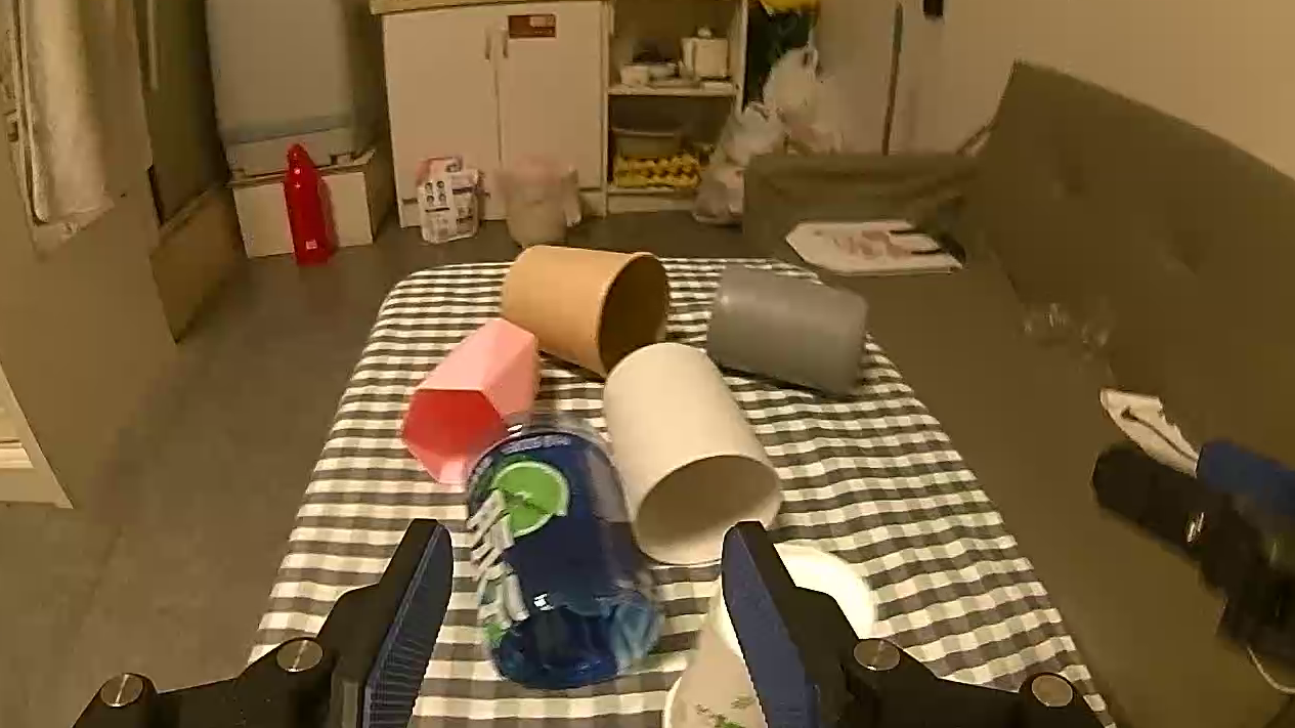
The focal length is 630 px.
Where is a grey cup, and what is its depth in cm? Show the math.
Position in the image: (799, 332)
Endpoints: (776, 380), (799, 279)
Span in the image = √((799 − 776)² + (380 − 279)²) = 104 px
Actual span ≈ 6.9 cm
Distance from the camera = focal length × actual span ÷ span in the image = 630 × 6.9 ÷ 104 = 41.8 cm
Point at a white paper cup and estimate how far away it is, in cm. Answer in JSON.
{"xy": [690, 461], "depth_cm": 25.8}
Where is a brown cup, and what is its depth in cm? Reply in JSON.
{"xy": [594, 308], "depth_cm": 37.7}
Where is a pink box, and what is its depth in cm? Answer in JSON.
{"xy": [485, 382], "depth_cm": 31.8}
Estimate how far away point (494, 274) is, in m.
0.567
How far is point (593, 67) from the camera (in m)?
1.866
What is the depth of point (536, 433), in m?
0.273
